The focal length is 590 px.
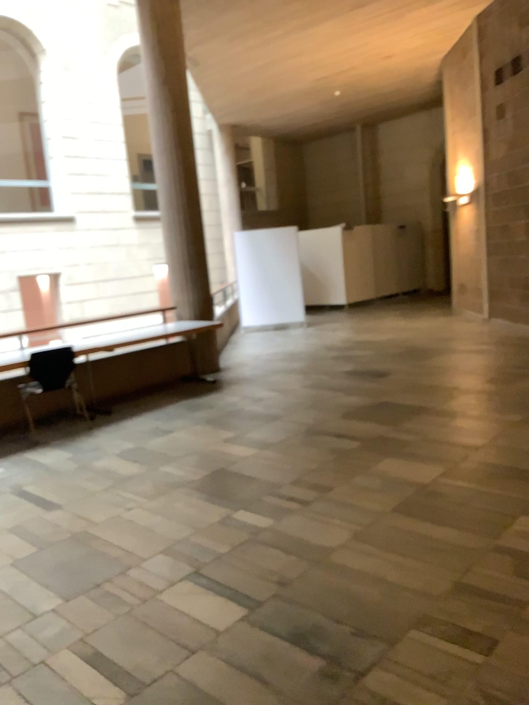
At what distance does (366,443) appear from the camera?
4426mm

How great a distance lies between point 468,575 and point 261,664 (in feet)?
3.33

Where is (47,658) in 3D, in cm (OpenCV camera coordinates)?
(-85, 120, 232)

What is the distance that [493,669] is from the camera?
6.71ft

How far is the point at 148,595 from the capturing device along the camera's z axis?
2684mm

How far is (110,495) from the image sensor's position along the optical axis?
3.88 meters

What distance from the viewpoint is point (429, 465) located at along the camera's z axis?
390 centimetres

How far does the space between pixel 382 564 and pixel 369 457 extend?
1.43 metres

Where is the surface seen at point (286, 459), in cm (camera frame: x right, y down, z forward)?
(15, 78, 426)

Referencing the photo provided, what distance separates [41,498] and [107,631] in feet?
5.62

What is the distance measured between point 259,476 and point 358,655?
189cm

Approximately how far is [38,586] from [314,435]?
2.43 metres

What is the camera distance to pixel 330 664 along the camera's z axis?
83.9 inches

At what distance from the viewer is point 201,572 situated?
9.30 ft

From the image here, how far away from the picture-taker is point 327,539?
10.0ft

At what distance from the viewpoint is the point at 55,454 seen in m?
4.85

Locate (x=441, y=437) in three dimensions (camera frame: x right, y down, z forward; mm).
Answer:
(1292, 645, 4387)
